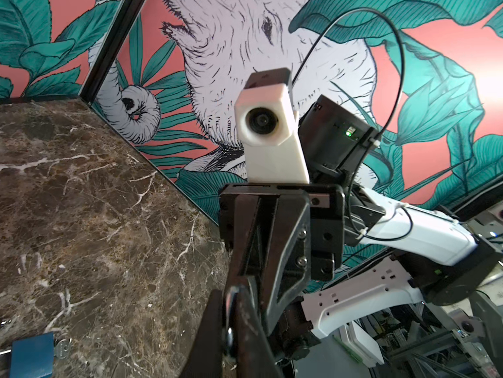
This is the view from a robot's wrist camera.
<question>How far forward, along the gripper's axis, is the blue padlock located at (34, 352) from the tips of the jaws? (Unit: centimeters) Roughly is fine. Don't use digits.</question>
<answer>nine centimetres</answer>
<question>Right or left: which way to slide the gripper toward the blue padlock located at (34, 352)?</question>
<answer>left</answer>
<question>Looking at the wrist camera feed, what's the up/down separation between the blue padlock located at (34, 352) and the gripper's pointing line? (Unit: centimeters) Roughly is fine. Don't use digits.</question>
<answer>down twenty-one centimetres</answer>
